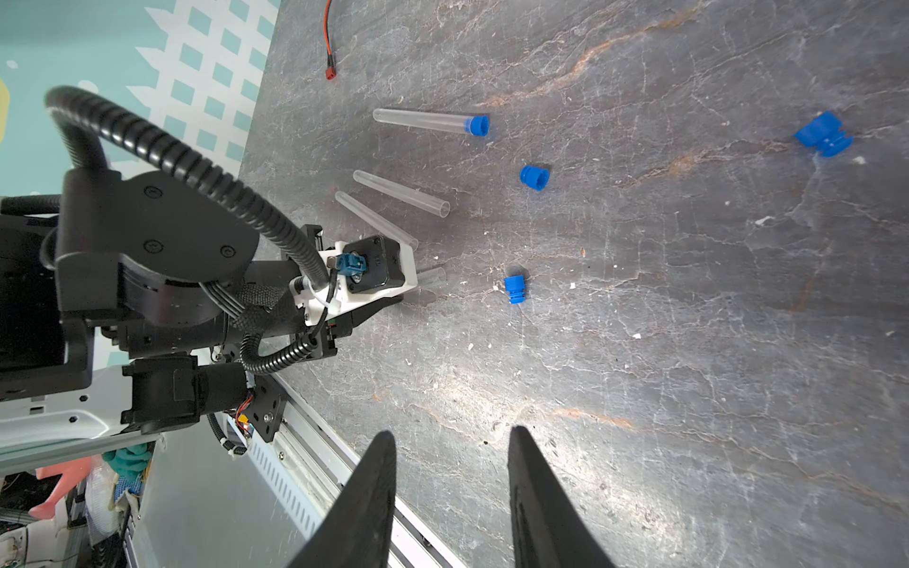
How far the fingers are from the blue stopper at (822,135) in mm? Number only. 249
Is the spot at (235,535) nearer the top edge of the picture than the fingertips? no
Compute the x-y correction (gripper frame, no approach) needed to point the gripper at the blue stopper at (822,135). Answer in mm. 202 to the right; 74 up
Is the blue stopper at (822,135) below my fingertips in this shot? no
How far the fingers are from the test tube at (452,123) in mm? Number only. 301
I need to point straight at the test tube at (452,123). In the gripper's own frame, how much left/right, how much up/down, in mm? 3 to the right; 72 up
